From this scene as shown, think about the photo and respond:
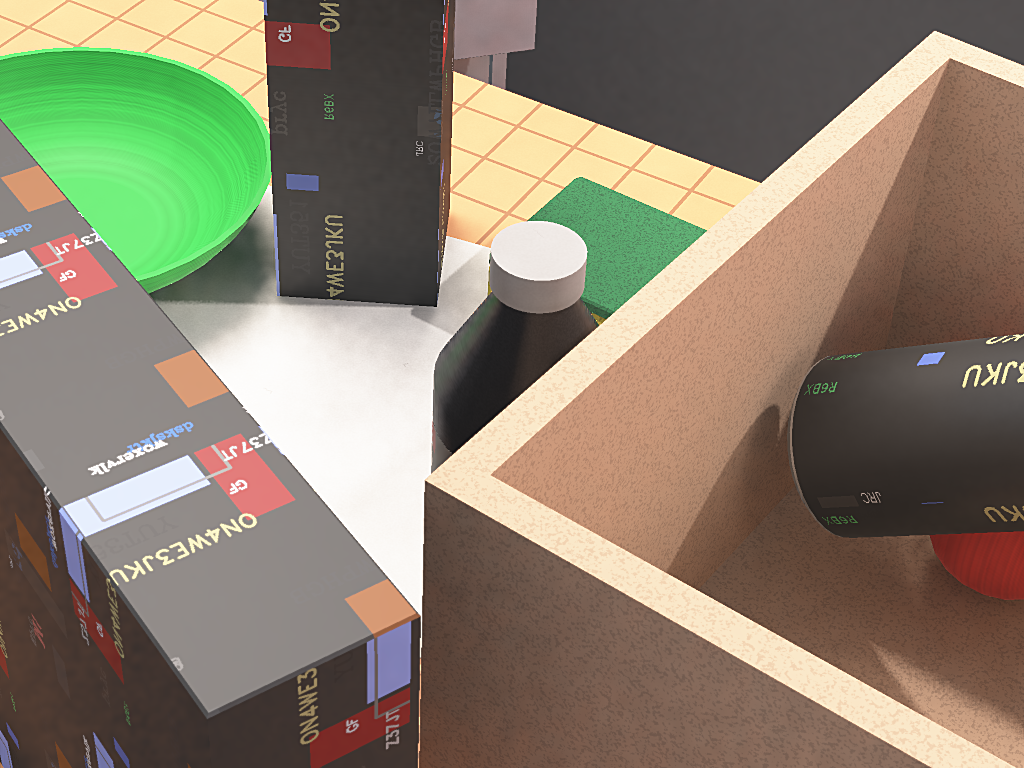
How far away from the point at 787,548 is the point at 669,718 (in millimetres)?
238

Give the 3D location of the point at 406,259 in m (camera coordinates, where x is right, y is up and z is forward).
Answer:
(-0.045, 0.053, 0.851)

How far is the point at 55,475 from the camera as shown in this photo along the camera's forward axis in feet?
1.61

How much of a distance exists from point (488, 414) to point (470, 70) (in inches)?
53.97

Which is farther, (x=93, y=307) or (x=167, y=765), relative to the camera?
(x=93, y=307)

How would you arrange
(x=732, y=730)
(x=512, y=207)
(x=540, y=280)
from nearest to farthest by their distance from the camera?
(x=732, y=730)
(x=540, y=280)
(x=512, y=207)

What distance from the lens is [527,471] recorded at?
0.57 metres

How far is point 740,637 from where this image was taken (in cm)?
51.2

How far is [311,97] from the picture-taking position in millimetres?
799

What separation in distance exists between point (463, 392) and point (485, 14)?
1.18 meters

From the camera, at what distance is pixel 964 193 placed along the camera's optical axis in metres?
0.75

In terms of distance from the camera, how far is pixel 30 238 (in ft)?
1.83

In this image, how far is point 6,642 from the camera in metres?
0.59

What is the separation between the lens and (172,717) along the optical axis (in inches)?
18.22

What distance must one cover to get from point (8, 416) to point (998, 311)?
16.14 inches

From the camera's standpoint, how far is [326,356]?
84.2 centimetres

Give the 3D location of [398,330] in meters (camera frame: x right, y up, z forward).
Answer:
(-0.049, 0.023, 0.856)

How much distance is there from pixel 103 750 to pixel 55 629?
0.116 feet

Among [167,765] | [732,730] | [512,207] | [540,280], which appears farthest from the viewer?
[512,207]

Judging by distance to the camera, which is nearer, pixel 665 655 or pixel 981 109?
pixel 665 655

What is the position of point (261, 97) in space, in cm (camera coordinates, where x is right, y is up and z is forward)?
(-12.3, 14.1, 98.3)

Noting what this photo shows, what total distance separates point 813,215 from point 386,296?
247mm

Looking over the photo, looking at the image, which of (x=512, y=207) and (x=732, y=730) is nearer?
(x=732, y=730)
